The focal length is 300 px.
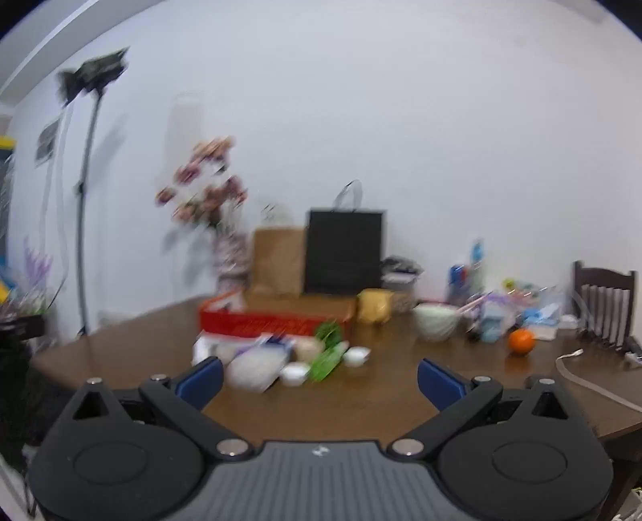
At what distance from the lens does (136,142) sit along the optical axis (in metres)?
1.136

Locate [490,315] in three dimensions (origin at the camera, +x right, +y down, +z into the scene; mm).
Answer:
(427, 66, 670)

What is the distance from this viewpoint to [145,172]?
1.148 metres

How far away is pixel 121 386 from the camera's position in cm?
34.0

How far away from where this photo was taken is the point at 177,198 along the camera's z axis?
113.7 centimetres

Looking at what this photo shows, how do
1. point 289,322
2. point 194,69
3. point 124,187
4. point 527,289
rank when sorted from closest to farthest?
1. point 289,322
2. point 527,289
3. point 194,69
4. point 124,187

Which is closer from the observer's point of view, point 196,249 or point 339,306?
point 339,306

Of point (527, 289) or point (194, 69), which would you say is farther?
point (194, 69)

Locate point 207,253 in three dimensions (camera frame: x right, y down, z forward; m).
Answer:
(-0.467, -0.145, 1.150)

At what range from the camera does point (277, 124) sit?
1.025 meters

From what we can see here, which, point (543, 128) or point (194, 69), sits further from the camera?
point (194, 69)

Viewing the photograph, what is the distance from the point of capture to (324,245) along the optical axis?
0.960m

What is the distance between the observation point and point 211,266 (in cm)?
115.5

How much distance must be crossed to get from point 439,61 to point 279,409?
1.298 m

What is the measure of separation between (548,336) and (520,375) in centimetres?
32.4

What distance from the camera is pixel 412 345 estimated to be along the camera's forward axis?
2.109 feet

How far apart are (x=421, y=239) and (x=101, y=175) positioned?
1.606 meters

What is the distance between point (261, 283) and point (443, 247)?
66.3 centimetres

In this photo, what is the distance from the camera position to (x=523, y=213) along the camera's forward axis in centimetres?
91.5

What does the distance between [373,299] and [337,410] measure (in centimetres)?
48.2

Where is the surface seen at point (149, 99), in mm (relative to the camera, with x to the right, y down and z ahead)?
(-874, -962, 1094)

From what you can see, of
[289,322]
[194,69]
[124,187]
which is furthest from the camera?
[124,187]

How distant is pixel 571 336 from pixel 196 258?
1.406 meters
